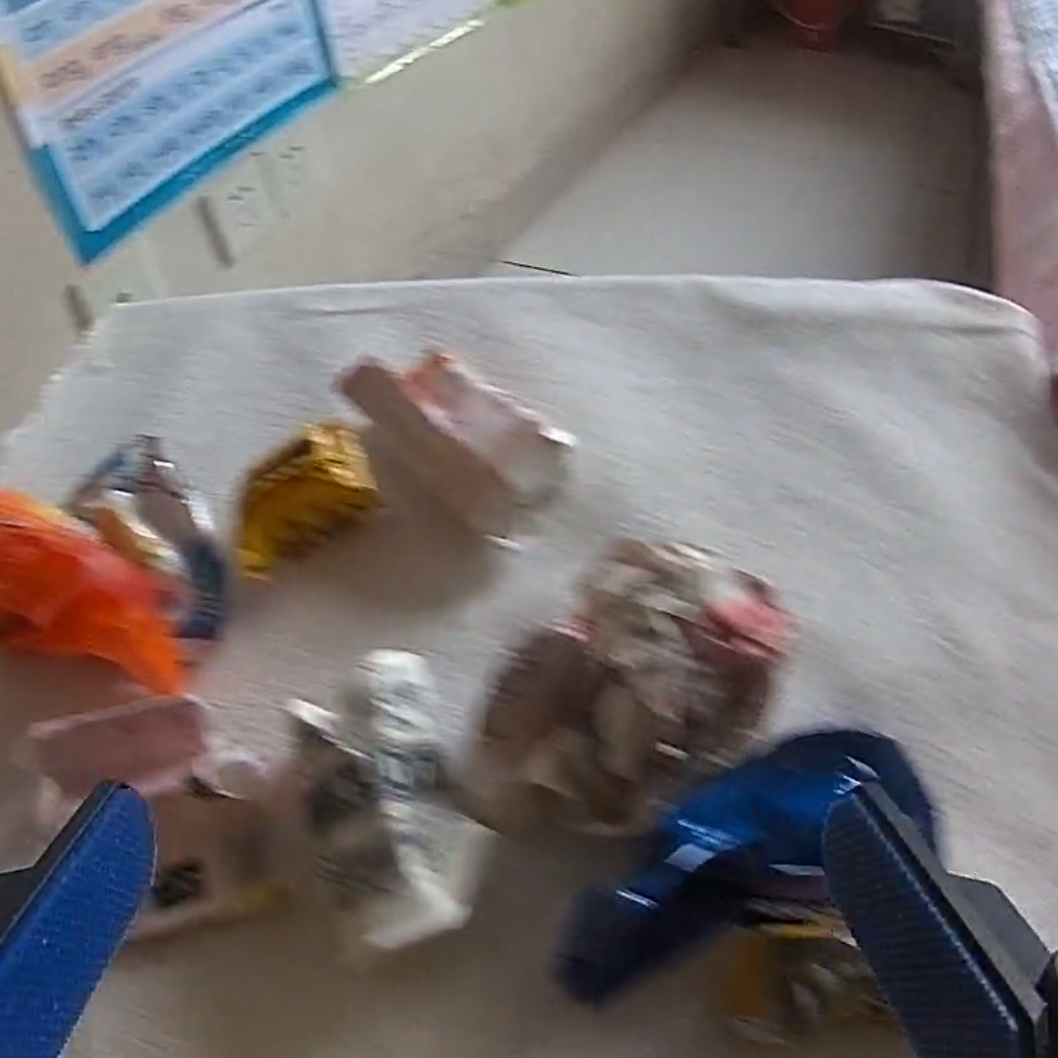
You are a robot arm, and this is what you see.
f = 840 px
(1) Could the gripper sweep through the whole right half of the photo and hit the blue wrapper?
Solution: yes
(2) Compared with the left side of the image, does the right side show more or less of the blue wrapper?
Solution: more
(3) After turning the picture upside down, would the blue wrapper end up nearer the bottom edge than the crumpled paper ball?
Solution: no
